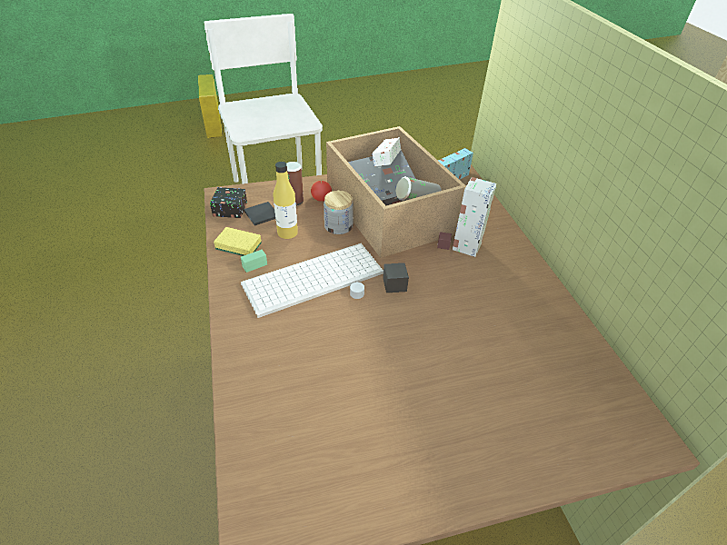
1. Compared with pixel (627, 344), is the bottle at (284, 203) farther from the camera?
Yes
2. Between the can at (295, 181) and pixel (706, 440), which is further from where the shot was taken?
can at (295, 181)
3. In this image, which is closer: pixel (307, 129) or pixel (445, 214)?
pixel (445, 214)
4. Estimate how far from the lens the tile at (261, 213) is. (in cm)
151
5. How far into the scene is pixel (224, 199), counting from the camera in cm?
149
6. How far away does the cube at (444, 241) sit from the point where this was shot in cm?
141
